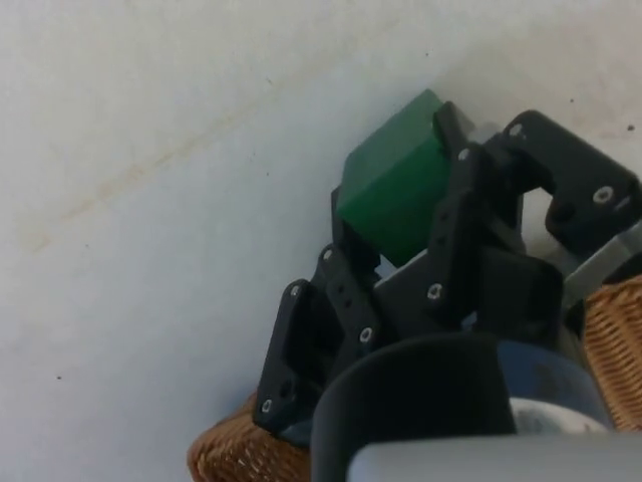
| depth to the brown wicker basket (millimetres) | 381 |
